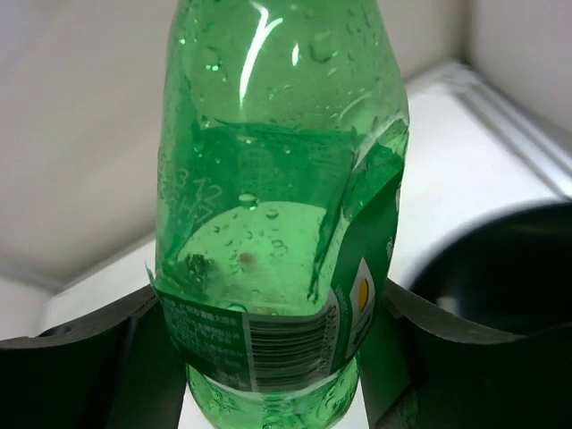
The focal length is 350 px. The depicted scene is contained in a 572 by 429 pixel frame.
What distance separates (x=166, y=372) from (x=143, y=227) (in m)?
0.862

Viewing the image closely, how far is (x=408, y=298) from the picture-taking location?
0.095 m

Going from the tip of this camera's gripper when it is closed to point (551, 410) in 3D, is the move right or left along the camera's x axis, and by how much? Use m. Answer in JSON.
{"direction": "right", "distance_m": 0.034}

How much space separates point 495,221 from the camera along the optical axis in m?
0.226

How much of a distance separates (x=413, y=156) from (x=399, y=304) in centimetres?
56.5

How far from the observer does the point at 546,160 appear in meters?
0.500

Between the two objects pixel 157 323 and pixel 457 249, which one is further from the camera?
pixel 457 249

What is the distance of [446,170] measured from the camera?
22.20 inches

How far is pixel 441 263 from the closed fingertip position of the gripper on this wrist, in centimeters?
13.9

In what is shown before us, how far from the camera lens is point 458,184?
0.540 m

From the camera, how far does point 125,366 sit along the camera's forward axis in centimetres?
7.6

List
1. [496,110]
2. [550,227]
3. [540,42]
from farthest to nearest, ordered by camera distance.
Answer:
1. [496,110]
2. [540,42]
3. [550,227]

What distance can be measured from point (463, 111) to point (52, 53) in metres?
0.688

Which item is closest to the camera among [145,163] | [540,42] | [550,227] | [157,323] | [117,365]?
[117,365]

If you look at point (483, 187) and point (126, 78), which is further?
point (126, 78)

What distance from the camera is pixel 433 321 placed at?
7.8 cm

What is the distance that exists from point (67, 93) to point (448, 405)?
2.400 feet

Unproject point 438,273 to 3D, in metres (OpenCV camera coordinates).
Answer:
(0.103, 0.039, 0.242)

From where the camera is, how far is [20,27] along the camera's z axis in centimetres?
52.4

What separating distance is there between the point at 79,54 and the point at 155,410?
64.7 cm

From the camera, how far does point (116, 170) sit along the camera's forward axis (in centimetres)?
75.1

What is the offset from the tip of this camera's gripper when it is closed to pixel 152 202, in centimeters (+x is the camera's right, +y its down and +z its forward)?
(-31.6, -5.4, 68.8)

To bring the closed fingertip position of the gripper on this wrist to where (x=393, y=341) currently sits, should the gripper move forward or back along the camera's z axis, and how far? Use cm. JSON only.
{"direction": "back", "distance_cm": 6.6}

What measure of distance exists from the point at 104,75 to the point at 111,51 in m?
0.047

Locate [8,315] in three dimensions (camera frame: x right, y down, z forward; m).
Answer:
(-0.692, 0.243, 0.865)

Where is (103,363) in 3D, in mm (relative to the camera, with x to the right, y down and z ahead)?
(-35, 28, 67)

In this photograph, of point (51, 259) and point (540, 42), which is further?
point (51, 259)
